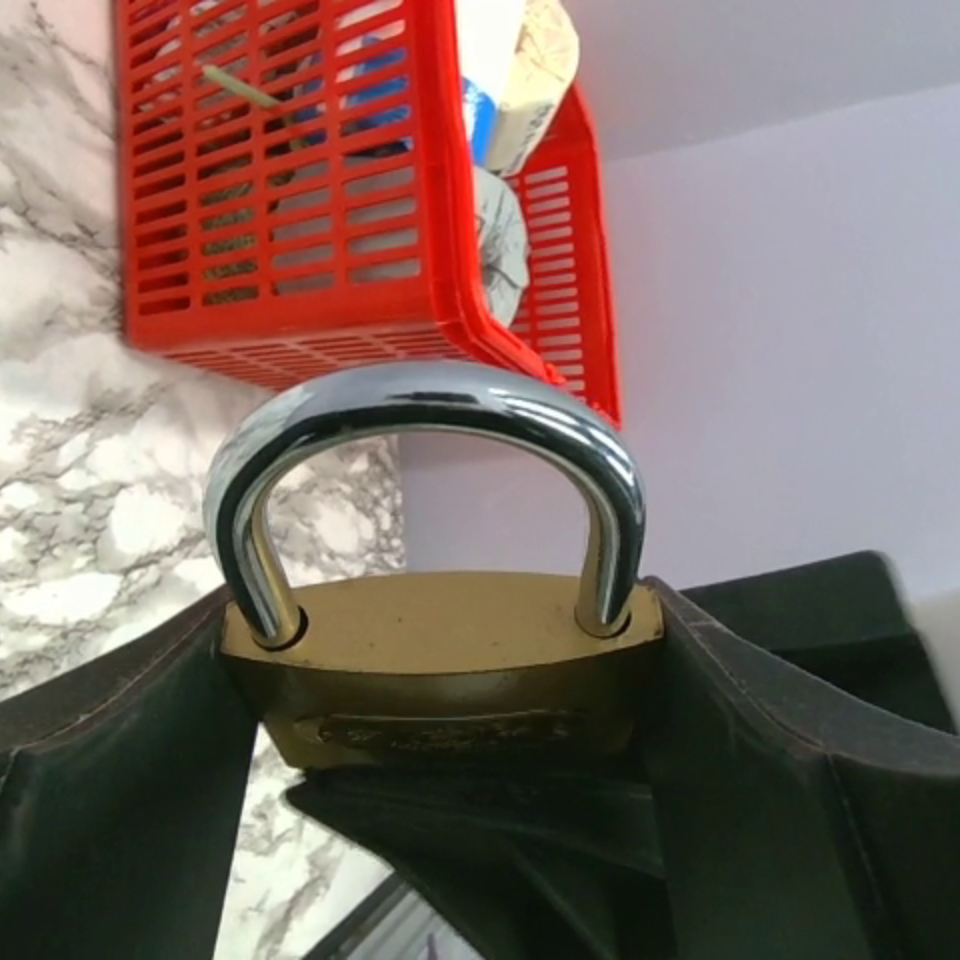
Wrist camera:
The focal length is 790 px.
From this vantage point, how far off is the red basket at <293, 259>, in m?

0.420

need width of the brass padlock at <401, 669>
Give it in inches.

2.1

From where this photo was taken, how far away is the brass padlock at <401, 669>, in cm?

11.2

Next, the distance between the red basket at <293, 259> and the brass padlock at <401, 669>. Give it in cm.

35.4

